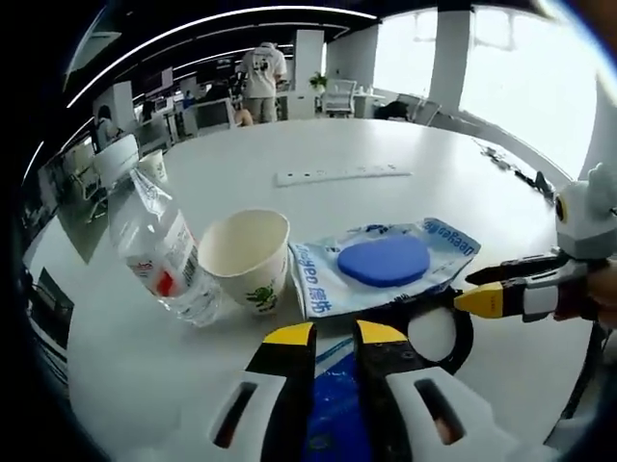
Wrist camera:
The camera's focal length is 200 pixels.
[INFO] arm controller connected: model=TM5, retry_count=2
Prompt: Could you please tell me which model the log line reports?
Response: The model is TM5.

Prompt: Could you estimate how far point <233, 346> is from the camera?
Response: About 15.3 cm.

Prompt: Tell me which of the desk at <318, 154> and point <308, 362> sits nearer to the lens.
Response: Point <308, 362>.

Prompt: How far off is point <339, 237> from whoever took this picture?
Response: About 25.4 cm.

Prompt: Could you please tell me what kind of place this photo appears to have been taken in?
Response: It appears to be an open-plan office with large windows.

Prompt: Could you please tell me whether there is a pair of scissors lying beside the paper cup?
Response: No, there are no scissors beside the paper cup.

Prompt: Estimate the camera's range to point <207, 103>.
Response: About 132.9 cm.

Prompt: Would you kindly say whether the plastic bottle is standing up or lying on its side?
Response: The plastic bottle is standing upright.

